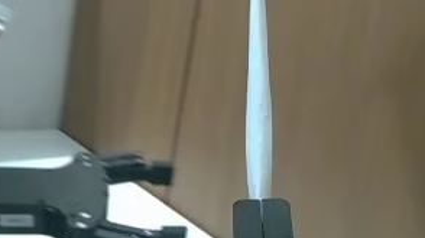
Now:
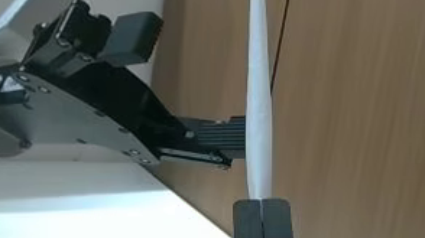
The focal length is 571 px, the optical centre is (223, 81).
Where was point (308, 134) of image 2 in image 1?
[228, 90]
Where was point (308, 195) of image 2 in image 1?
[229, 148]
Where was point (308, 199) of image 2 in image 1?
[229, 153]
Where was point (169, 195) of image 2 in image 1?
hidden
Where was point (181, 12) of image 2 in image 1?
out of view
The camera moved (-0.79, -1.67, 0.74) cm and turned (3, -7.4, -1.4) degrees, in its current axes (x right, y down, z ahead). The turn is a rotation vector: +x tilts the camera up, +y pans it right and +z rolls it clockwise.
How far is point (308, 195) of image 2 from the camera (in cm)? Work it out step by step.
Match in image 1: (229, 148)
Lens distortion: small
Corrected for the turn = (229, 148) rotated by (-3, 7.4, 1.4) degrees = (302, 180)
Disparity in y = 180 − 195 = -15 px
Pixels from centre = 180 − 81 = 99 px
Depth = (focal length × move down − pixels from centre × move ahead) ÷ disparity = (571 × (-1.67) − 99 × 0.74) ÷ (-15) = (-953.57 − 73.26) ÷ (-15) = -1026.83 ÷ (-15) = 68.5 cm
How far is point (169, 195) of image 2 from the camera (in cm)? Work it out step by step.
Match in image 1: hidden, so can't triangulate
Depth by eye ≈ 91.2 cm
